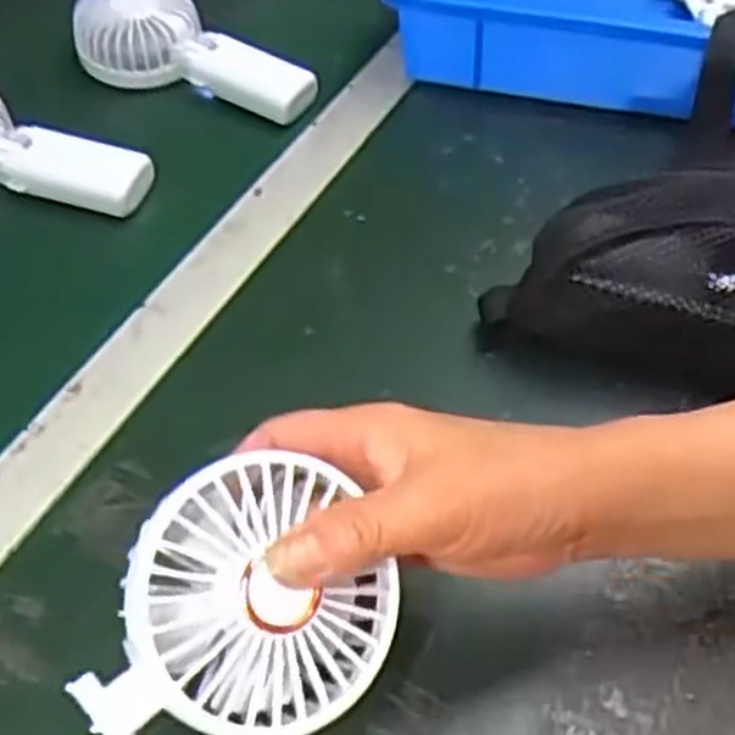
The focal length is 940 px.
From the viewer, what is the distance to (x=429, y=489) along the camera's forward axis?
31.2 cm

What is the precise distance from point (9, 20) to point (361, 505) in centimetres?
91.6

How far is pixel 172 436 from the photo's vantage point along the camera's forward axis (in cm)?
48.9

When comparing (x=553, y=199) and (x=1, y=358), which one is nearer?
(x=553, y=199)

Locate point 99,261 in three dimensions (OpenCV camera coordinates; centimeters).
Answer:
(-19.1, -7.7, 69.2)

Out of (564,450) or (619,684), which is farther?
(619,684)

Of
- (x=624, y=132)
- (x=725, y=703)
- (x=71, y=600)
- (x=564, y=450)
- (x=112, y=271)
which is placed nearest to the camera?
(x=564, y=450)

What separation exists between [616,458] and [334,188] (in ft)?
1.019

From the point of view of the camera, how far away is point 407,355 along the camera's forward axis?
1.703 feet

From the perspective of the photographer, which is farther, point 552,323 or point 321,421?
point 552,323

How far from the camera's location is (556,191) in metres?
0.576

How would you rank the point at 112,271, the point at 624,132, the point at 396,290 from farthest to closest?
the point at 112,271 → the point at 624,132 → the point at 396,290

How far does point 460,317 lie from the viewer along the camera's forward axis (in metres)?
0.529

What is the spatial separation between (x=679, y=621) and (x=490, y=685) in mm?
88

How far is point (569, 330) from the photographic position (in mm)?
475

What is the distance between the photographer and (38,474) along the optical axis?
0.481 meters

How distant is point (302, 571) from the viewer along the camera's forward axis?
0.300 m

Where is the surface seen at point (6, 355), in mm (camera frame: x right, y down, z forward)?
(-269, -11, 735)

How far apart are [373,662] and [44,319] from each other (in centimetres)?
48.8

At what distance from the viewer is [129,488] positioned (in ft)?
1.553

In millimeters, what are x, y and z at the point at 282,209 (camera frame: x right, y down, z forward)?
(-52, -98, 583)

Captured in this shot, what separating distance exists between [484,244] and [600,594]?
224 millimetres

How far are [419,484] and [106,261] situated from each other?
1.450 feet
